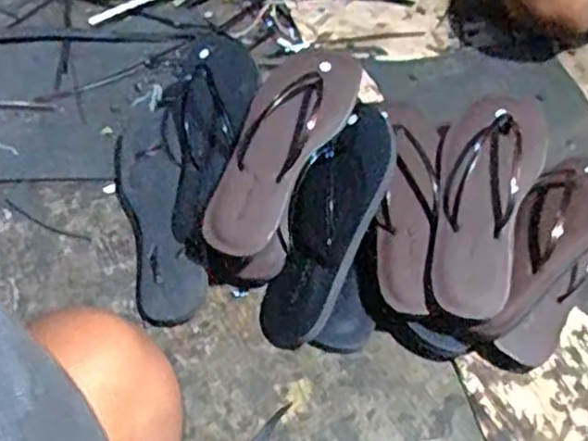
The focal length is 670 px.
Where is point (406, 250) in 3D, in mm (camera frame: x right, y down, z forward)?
(107, 29, 643)

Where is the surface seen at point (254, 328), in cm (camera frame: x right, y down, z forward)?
(-3.9, 10.6, 65.4)

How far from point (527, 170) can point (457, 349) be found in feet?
0.610

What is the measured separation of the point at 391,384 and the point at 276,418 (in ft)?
0.371

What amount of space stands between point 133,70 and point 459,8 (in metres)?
0.495

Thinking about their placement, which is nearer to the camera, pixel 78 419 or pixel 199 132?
pixel 78 419

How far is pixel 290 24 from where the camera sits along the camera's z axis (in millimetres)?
979

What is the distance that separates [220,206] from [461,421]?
29.7 cm

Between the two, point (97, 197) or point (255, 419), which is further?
point (97, 197)

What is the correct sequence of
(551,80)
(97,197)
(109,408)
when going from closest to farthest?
(109,408)
(97,197)
(551,80)

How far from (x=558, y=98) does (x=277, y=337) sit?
52.1 cm

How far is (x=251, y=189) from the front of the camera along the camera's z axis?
64.3 cm

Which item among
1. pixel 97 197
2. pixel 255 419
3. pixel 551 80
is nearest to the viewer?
pixel 255 419

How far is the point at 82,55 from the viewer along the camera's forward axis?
912 millimetres

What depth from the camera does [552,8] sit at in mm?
860

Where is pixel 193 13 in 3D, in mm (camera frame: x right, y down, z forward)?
(-152, -312, 999)

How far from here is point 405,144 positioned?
0.690m

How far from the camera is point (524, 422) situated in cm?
60.4

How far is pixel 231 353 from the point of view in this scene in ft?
2.101

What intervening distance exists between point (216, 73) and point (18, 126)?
10.63 inches

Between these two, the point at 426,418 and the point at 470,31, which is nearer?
the point at 426,418

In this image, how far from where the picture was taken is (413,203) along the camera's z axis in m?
0.652

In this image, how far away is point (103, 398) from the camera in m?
0.359
